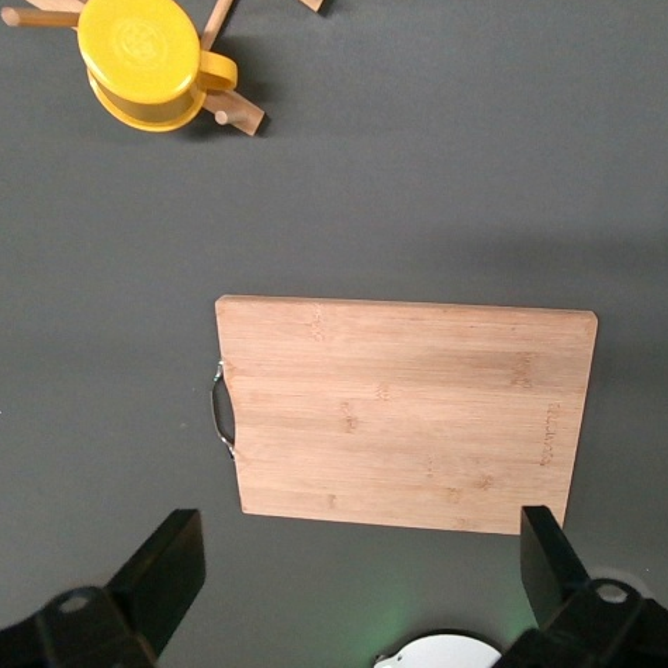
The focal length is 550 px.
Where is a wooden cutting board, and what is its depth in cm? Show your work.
Pixel: (386, 414)
Opposite edges: (233, 407), (580, 424)
Size in the image = sqrt((580 - 233)^2 + (424 - 407)^2) = 347 px
Real size: about 32.3 cm
Depth = focal length * real size / size in the image = 550 * 32.3 / 347 = 51.2 cm
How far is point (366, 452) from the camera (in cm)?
52.4
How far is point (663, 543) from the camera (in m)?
0.55
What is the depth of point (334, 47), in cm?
40.3
